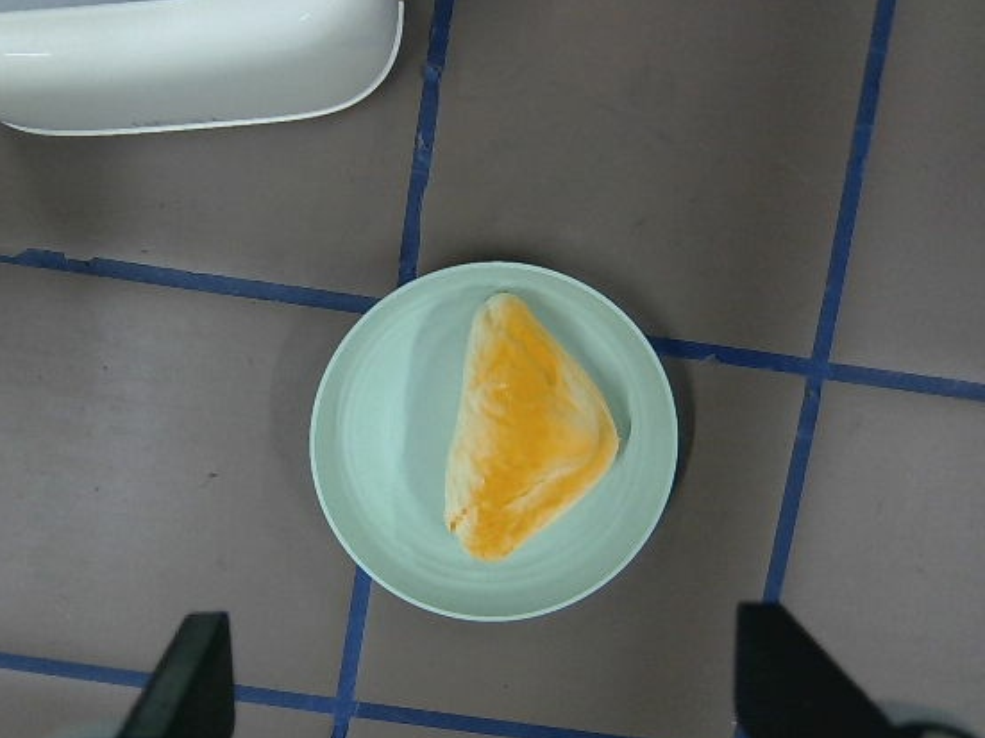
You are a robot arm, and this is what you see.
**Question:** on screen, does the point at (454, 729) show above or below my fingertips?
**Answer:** Below.

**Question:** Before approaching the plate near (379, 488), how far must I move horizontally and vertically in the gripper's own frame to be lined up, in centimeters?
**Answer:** Left: 3.4 centimeters / down: 6.3 centimeters.

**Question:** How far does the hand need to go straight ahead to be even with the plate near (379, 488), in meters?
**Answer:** 0.305 meters.

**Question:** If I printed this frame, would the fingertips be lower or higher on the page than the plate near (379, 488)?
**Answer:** Lower.

